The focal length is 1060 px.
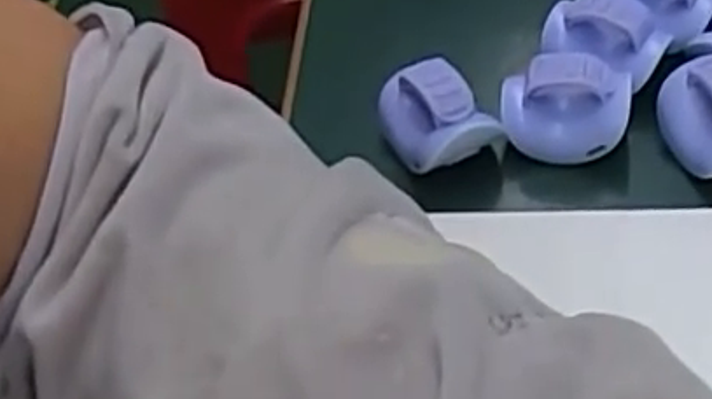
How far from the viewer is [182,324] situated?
0.232 meters

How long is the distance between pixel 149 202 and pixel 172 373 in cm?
3.9

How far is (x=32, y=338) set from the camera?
244 mm

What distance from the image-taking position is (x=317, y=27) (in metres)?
0.858

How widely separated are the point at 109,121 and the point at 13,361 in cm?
6.2

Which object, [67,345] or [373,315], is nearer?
[373,315]

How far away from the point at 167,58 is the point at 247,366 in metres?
0.089

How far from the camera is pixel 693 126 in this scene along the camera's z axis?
12.88 inches

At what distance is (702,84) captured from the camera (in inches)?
12.76

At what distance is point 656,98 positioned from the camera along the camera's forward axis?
33.9 cm

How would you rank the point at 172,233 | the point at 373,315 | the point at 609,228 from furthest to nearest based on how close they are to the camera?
1. the point at 609,228
2. the point at 172,233
3. the point at 373,315

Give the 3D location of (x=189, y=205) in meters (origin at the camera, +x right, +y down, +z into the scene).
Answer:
(-0.037, 0.001, 0.242)

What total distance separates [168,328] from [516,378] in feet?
0.252

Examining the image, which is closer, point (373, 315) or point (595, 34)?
point (373, 315)

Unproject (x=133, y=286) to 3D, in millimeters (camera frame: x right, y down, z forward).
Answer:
(-49, 19, 237)

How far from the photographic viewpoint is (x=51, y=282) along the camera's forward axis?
24.3 cm

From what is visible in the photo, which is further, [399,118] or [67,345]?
[399,118]

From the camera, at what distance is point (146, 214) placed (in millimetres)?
241

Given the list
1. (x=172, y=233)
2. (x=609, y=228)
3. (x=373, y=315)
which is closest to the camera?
(x=373, y=315)

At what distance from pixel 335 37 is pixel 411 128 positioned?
1.711 ft

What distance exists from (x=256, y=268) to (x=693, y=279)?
16.1cm

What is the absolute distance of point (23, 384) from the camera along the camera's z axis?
10.43 inches

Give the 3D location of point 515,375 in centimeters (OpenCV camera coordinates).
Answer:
(3.2, 3.6, 21.2)
